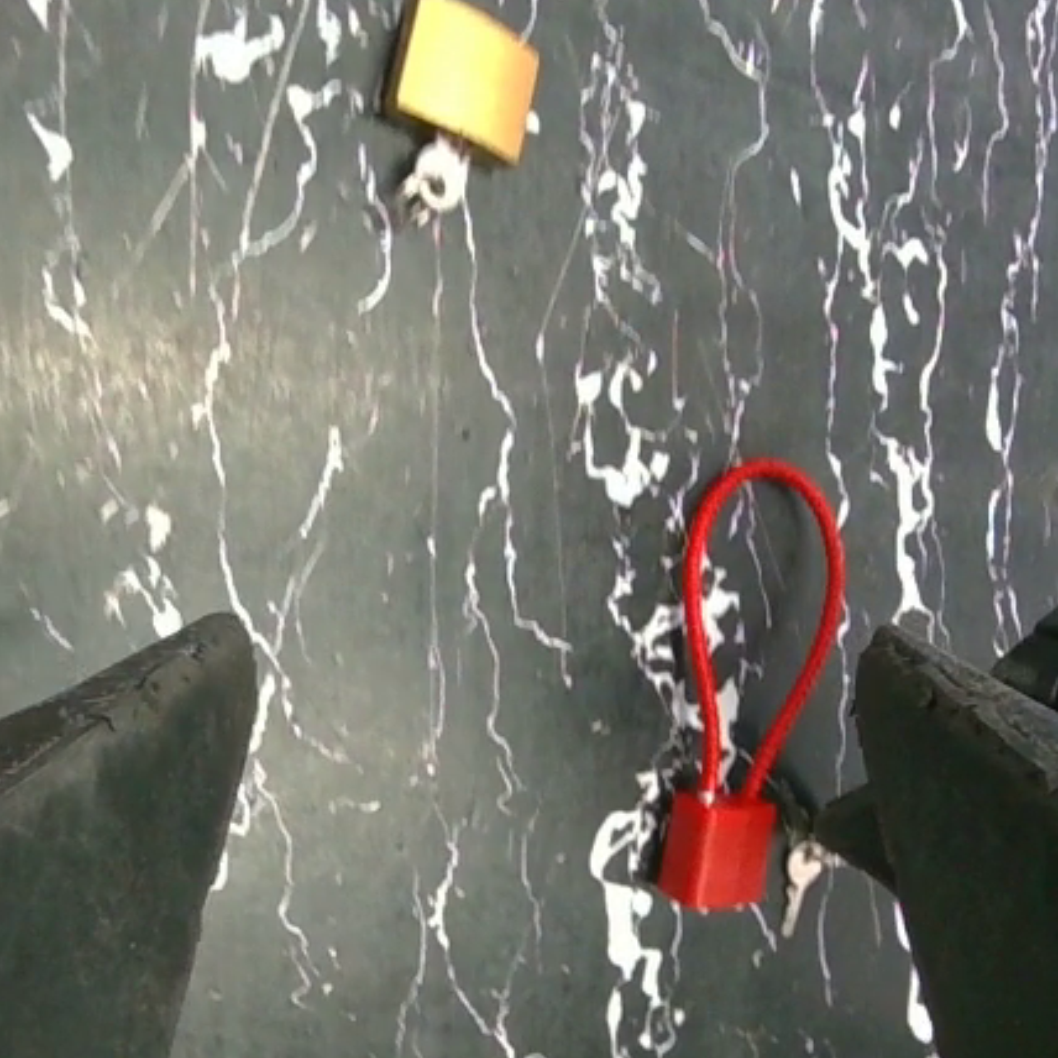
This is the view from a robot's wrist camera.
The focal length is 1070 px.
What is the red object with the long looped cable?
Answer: Padlock
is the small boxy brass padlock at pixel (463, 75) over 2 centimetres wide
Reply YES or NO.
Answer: YES
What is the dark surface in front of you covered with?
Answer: White streaks and blotches
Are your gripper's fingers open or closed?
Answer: The gripper's fingers are open, with a wide gap between them.
